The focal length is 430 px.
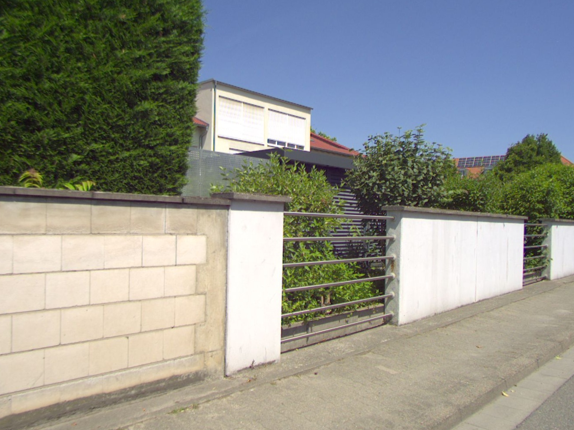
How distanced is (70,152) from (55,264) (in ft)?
4.12

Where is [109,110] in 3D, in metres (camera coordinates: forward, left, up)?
(3.86, 1.63, 0.93)

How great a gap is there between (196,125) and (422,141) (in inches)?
164

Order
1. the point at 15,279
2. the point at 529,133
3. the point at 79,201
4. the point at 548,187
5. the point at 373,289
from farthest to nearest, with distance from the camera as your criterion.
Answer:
the point at 529,133
the point at 548,187
the point at 373,289
the point at 79,201
the point at 15,279

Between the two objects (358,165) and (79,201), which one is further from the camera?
(358,165)

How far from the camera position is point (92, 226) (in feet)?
9.77

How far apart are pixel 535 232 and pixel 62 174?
10.9 metres

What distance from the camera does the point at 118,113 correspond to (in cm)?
396

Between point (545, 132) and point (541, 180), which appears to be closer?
point (541, 180)

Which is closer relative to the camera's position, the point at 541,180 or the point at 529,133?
the point at 541,180

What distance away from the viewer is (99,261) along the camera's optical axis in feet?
9.92

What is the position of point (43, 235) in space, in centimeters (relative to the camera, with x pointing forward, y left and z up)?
(276, 164, -13)

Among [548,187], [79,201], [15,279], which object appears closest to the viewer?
[15,279]

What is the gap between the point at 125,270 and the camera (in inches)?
125

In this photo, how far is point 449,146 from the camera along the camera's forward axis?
7263mm

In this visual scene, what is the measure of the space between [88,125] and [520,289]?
9.42 meters

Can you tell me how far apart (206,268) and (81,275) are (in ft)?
3.48

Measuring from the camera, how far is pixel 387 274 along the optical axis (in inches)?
235

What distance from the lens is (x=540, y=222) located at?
1162 cm

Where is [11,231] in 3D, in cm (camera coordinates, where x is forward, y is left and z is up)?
(262, 177, -10)

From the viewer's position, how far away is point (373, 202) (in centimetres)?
716

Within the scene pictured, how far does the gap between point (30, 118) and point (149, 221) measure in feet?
4.40

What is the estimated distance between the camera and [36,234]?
2.74 m
